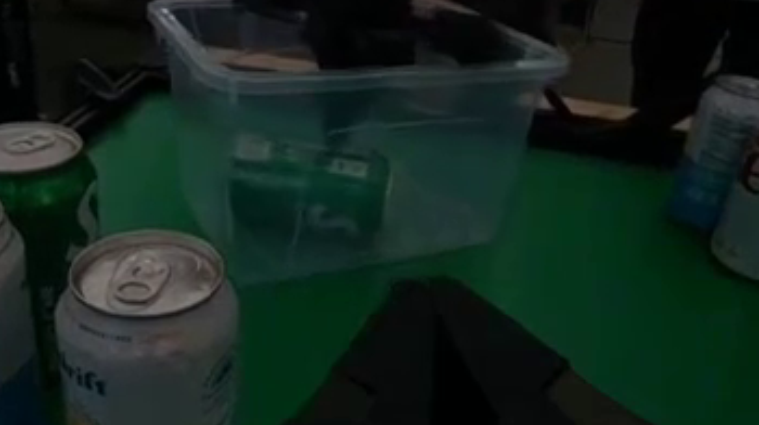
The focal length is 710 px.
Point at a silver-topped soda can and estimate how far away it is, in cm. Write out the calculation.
Pixel: (742, 98)
Edge pixels: (676, 220), (752, 79)
Span in pixels = √((752 − 676)² + (220 − 79)²) = 160 px
True span ≈ 12.8 cm
Distance from the camera = focal length × true span / span in pixels = 710 × 12.8 / 160 = 56.8 cm
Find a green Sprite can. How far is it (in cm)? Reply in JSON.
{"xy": [24, 161], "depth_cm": 31.8}
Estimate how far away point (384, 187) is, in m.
0.448
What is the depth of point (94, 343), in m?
0.231
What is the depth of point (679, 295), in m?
0.500
